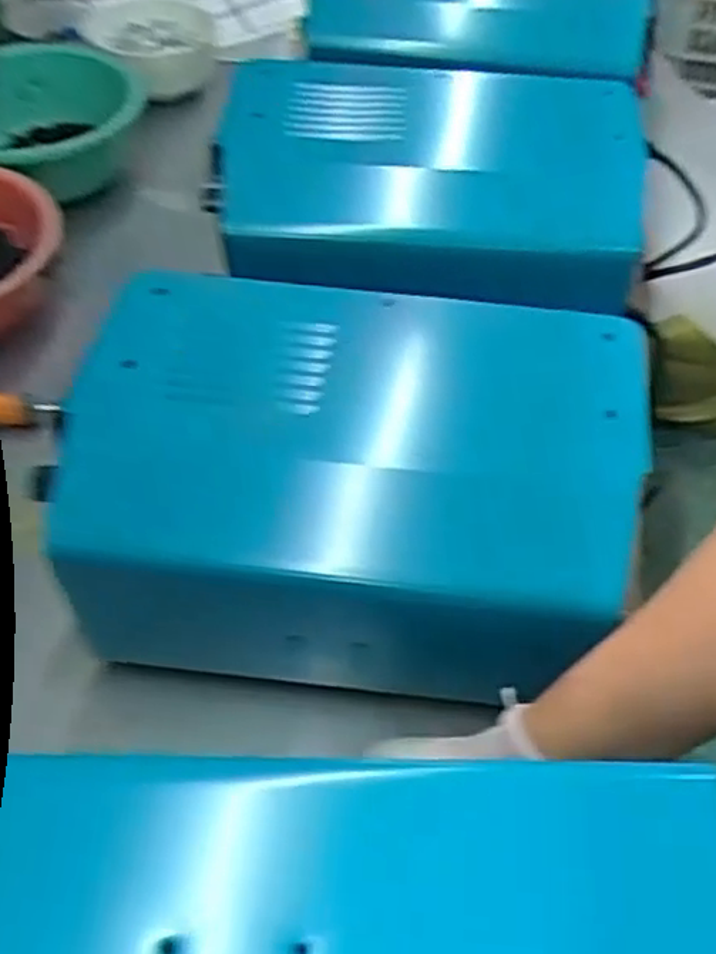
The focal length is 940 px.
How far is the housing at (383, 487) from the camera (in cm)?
52.7
